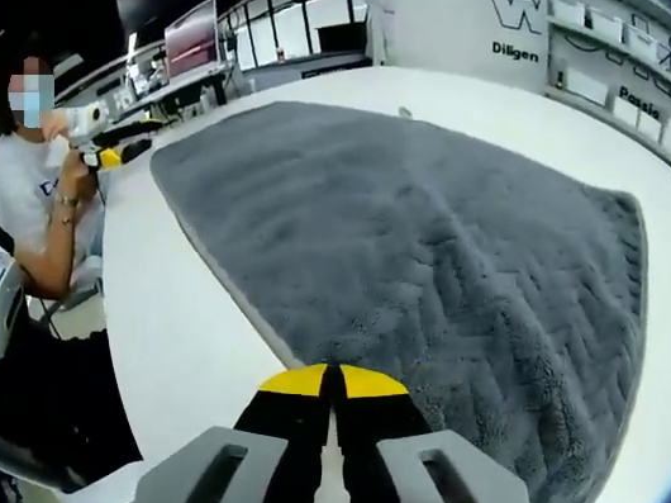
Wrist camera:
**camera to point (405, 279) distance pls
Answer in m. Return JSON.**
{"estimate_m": 0.15}

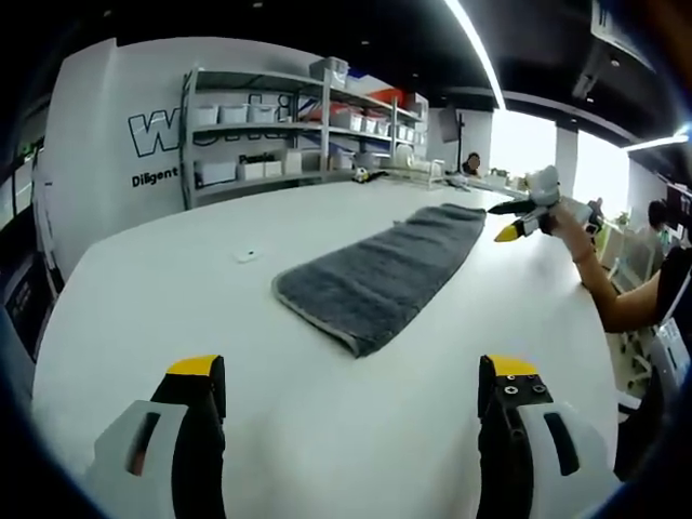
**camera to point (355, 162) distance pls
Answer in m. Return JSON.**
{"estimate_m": 3.23}

